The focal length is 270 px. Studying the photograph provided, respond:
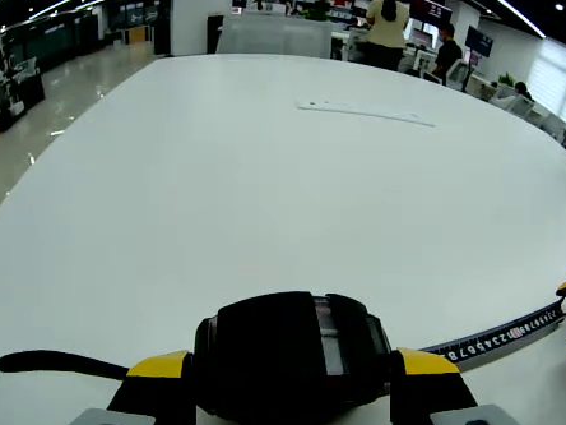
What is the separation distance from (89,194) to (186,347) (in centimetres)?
21.2

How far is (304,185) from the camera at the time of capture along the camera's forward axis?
284mm

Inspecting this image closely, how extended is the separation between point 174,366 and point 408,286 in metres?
0.184

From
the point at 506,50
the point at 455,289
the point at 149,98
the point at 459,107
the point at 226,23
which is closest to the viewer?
the point at 455,289

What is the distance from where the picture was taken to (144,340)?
0.149 metres

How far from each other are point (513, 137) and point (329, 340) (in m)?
0.973

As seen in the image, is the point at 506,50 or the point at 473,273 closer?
the point at 473,273

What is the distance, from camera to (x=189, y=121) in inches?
15.11

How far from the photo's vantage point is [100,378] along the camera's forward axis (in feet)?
0.397

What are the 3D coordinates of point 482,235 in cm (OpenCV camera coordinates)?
(23.1, 2.5, 25.1)

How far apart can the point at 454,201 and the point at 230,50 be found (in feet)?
3.528

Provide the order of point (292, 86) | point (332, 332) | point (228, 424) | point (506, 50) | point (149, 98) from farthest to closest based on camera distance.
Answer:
point (506, 50) > point (292, 86) > point (149, 98) > point (228, 424) > point (332, 332)

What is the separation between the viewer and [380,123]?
45.4cm

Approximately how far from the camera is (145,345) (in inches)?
5.75

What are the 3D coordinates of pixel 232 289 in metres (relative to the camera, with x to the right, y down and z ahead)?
(-0.037, 0.055, 0.187)

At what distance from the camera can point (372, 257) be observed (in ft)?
0.717

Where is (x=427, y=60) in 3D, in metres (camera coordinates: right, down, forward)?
(2.142, -2.356, 3.204)

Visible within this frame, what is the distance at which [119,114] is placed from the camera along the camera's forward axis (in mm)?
409

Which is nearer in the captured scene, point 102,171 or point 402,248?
point 402,248

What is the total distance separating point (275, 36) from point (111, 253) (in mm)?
1111

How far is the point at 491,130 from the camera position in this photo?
60.0 cm

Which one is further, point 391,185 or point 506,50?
point 506,50

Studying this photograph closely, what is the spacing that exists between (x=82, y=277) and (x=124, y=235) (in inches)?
2.21
